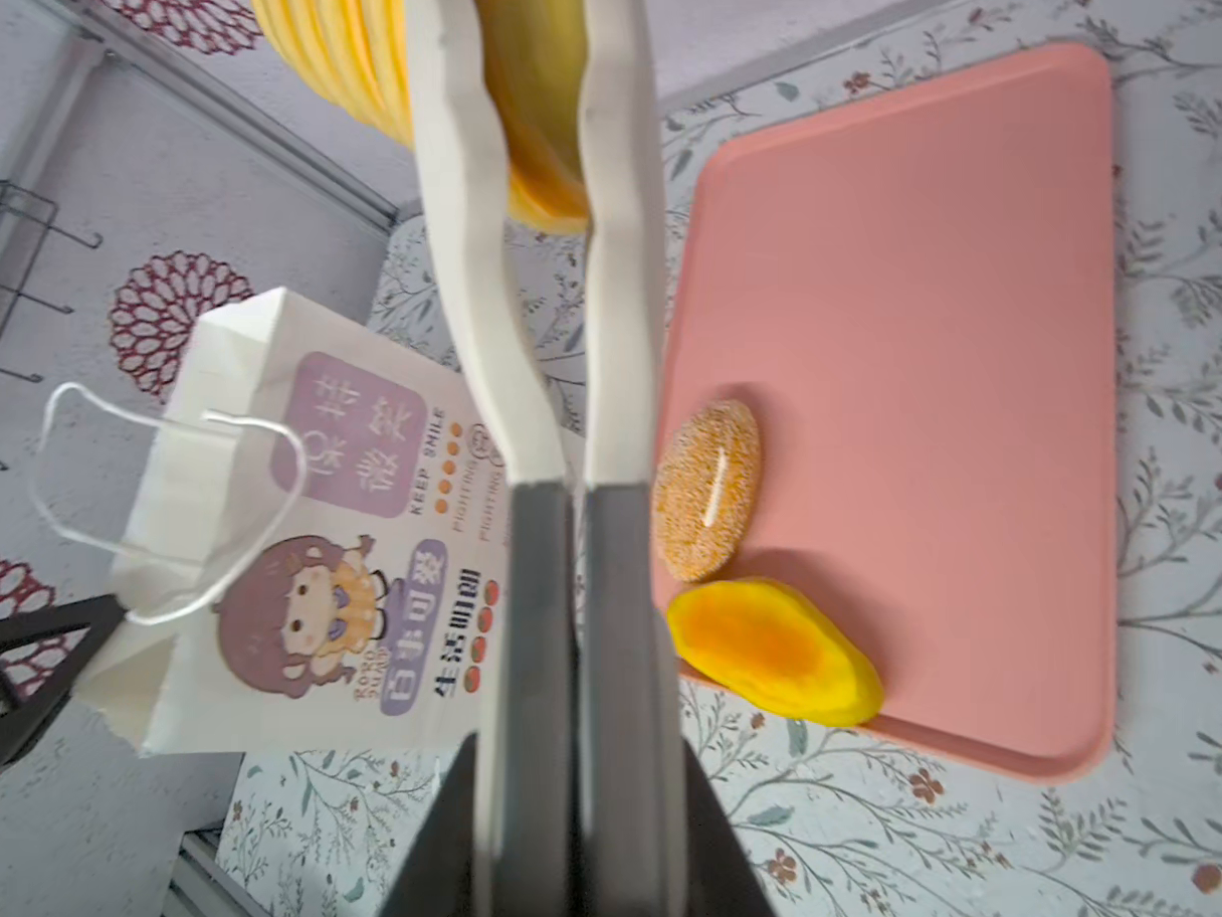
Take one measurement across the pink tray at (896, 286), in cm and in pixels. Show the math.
Actual size ≈ 38.3 cm
Opposite edges: (885, 94), (891, 738)
Size in pixels = √((891 − 885)² + (738 − 94)²) = 644 px
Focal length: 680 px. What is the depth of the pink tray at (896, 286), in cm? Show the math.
Depth = focal length × actual size ÷ size in pixels = 680 × 38.3 ÷ 644 = 40.4 cm
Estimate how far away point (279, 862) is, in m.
0.621
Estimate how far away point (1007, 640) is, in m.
0.328
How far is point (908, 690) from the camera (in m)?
0.347
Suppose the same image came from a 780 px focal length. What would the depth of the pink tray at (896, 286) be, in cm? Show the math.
Depth = focal length × actual size ÷ size in pixels = 780 × 38.3 ÷ 644 = 46.4 cm
